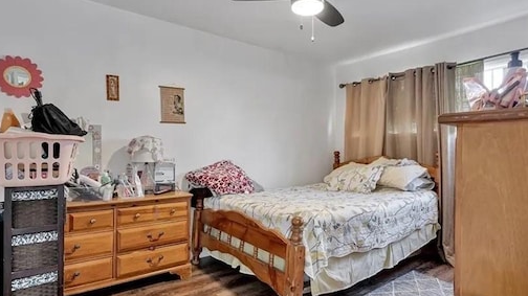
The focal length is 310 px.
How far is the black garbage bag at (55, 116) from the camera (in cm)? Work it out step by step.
Endpoints: (31, 89), (85, 135)
Real span: about 37.6 cm
Span in pixels = sqrt((85 - 31)^2 + (135 - 89)^2) = 71 px
Distance = focal length * real span / span in pixels = 310 * 37.6 / 71 = 164.2 cm
